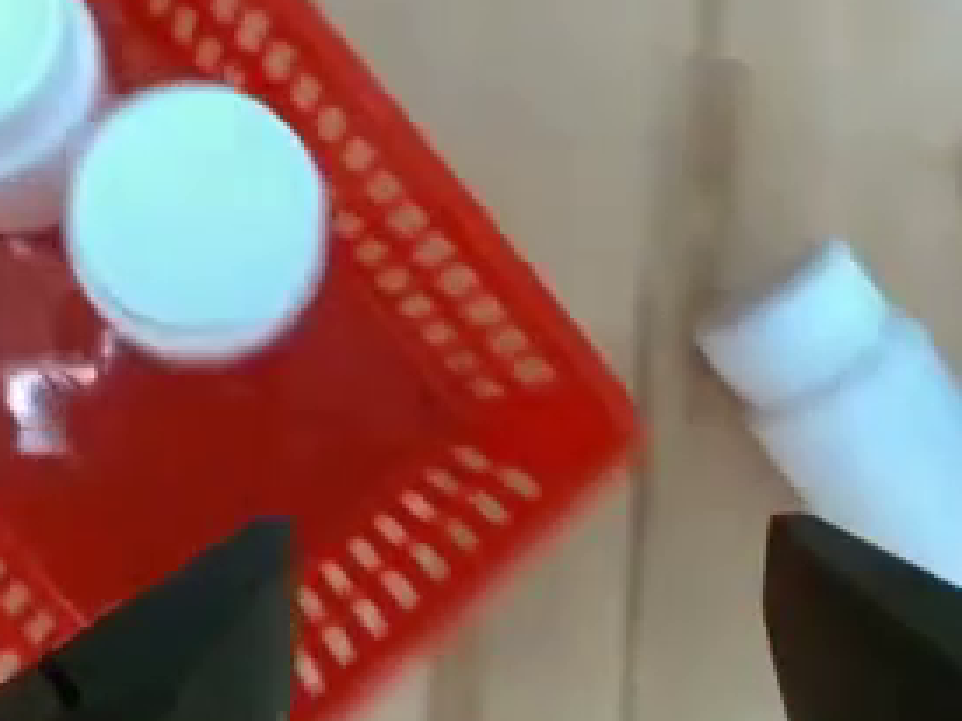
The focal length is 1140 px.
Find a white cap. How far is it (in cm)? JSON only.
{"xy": [197, 197], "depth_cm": 16.2}
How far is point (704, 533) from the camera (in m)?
0.254
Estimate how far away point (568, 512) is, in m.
0.188
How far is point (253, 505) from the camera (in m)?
0.232
